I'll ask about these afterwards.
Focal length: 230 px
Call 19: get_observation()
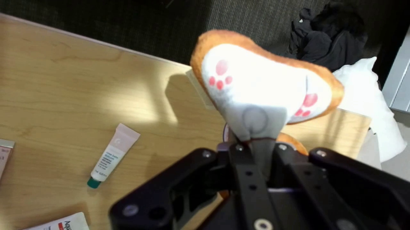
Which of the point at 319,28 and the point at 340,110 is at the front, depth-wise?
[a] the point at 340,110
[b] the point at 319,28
a
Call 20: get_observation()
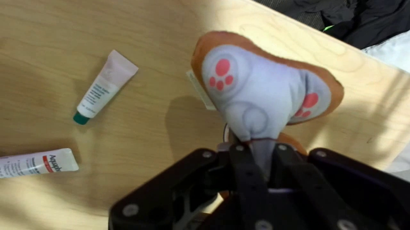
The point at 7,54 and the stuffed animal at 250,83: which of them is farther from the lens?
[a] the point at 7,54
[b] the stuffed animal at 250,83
a
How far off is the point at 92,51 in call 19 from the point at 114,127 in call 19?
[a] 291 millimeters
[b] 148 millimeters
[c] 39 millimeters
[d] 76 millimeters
d
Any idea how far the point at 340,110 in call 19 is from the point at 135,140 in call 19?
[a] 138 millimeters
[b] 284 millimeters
b
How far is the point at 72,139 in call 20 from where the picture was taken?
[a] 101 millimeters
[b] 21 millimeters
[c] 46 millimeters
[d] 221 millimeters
d
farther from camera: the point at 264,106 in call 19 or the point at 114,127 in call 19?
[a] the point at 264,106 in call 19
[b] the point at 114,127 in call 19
b
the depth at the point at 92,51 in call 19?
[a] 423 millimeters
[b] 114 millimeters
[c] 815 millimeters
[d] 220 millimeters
d
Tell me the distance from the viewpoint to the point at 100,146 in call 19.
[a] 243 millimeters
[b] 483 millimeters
a
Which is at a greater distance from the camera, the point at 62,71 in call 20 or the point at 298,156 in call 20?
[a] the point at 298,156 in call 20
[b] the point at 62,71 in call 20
b
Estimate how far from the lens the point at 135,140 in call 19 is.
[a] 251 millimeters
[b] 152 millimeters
a
